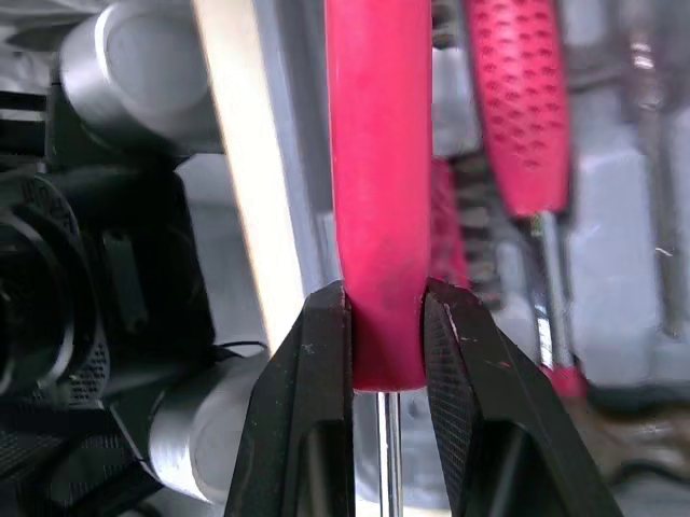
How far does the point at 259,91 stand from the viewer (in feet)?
0.507

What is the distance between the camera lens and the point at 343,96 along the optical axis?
0.265 feet

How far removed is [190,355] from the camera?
0.272 m

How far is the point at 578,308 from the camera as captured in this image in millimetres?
119

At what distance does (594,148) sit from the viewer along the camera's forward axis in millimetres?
114

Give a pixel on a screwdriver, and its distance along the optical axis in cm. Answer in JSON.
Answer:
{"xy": [376, 162], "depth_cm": 8.0}

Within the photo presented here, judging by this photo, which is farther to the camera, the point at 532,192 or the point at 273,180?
the point at 273,180

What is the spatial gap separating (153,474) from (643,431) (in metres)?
0.281

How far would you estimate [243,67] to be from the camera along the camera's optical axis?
156 mm

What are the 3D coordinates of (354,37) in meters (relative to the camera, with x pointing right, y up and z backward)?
(0.001, 0.041, -0.078)

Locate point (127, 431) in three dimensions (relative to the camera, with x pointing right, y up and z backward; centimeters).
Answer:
(-13.8, -10.9, -26.5)

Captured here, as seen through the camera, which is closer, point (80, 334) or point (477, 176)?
point (477, 176)

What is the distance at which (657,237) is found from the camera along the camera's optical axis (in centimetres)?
11.1

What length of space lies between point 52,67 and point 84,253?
0.424 ft

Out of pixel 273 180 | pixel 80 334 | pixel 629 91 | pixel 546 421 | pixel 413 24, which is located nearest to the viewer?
pixel 546 421

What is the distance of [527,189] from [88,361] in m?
0.223

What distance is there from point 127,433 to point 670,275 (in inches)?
11.50

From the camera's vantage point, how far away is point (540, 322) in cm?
12.3
